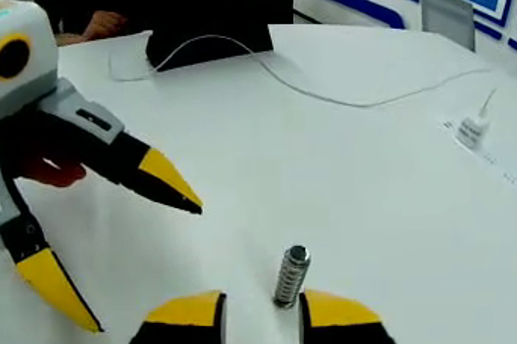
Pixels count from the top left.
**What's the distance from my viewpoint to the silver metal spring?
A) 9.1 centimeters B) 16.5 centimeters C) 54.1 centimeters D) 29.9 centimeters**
B

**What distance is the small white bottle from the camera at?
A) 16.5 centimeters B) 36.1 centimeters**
B

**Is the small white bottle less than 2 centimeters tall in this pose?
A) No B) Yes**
A

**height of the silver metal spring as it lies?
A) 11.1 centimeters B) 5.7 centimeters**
B

